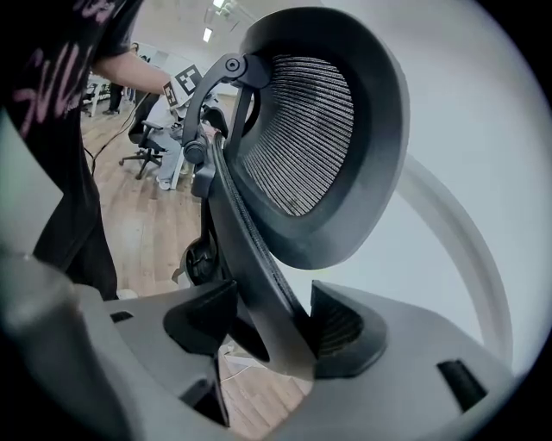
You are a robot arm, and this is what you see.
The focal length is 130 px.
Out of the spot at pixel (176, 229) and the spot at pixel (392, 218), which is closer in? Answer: The spot at pixel (392, 218).
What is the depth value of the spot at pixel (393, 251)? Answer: About 639 mm.
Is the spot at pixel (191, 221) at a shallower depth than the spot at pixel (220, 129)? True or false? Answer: False.
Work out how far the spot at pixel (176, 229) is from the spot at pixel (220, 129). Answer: About 1099 mm.
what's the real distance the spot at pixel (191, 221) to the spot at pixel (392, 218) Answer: About 1665 mm.
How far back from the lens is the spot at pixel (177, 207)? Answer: About 1164 mm.
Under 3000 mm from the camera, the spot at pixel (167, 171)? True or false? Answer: True.
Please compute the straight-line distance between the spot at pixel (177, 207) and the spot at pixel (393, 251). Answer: About 1872 mm.
